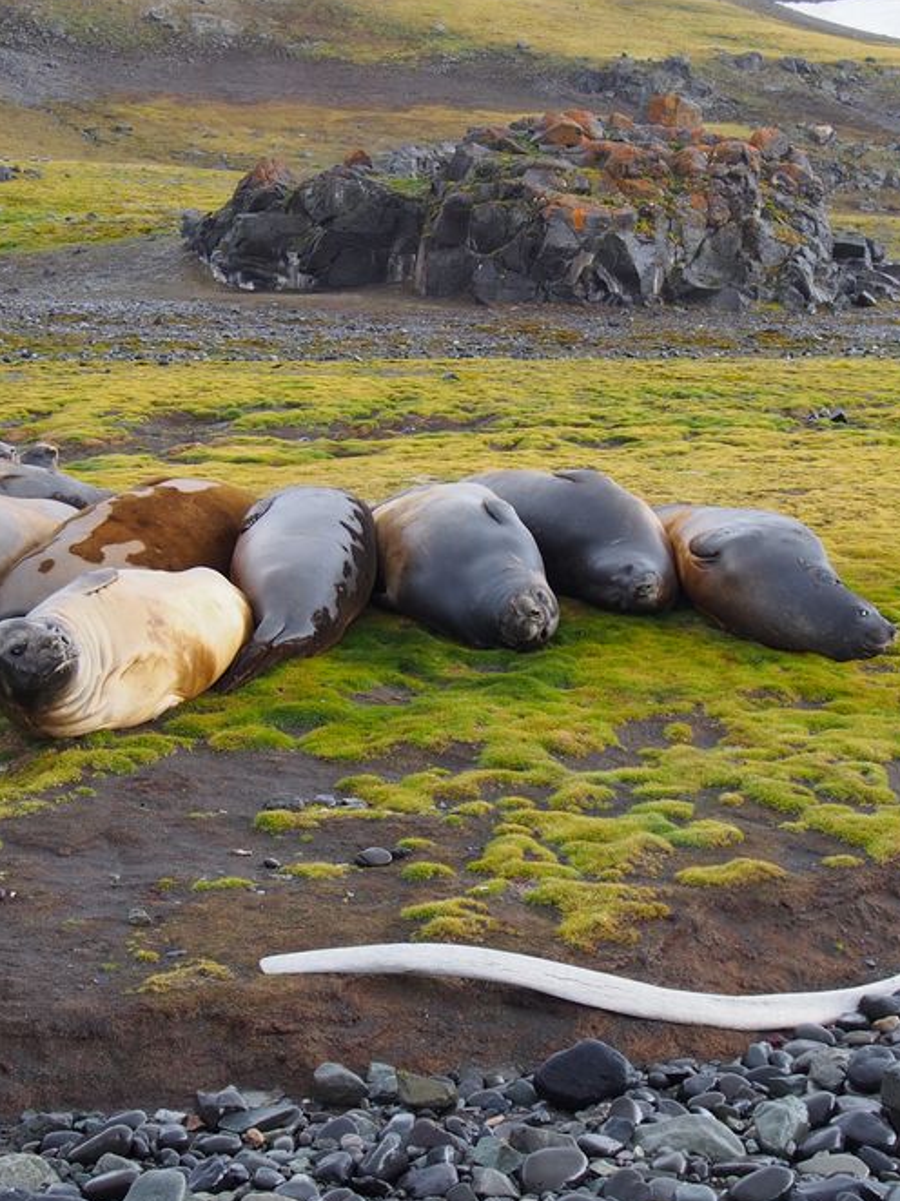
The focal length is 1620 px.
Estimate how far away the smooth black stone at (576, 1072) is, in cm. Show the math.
Edges: (539, 1098), (625, 1056)
True size ≈ 37.0 cm
Size in pixels = √((625 - 539)² + (1098 - 1056)²) = 96 px
Depth = focal length · true size / size in pixels = 1620 · 37.0 / 96 = 624.4 cm
